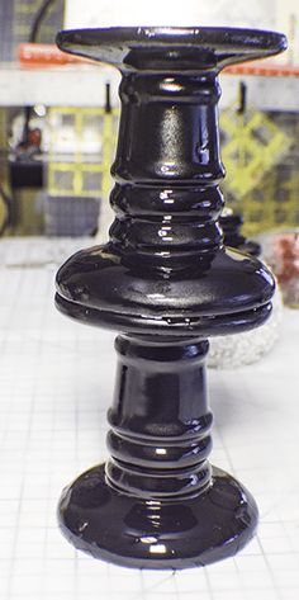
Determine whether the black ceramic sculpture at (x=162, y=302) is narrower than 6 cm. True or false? false
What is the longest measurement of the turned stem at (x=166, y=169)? 10.4 cm
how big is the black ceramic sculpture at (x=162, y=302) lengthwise 29.6 cm
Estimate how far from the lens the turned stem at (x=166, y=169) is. 74.7 cm
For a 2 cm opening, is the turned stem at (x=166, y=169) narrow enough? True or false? false
